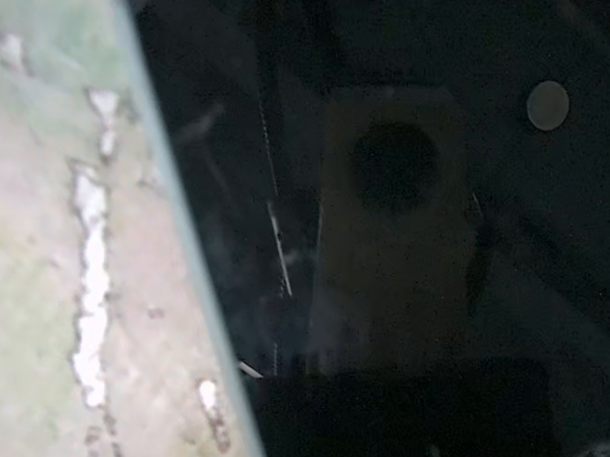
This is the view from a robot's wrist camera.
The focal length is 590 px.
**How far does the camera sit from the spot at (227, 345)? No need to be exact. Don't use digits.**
nine centimetres

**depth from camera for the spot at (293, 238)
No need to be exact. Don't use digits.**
nine centimetres

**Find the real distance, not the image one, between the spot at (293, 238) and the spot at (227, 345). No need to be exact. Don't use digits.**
two centimetres

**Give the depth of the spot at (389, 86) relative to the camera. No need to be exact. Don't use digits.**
nine centimetres

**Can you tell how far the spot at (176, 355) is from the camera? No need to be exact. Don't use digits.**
nine centimetres

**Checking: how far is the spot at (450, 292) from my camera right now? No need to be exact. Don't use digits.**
nine centimetres

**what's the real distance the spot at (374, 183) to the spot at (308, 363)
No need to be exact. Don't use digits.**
three centimetres

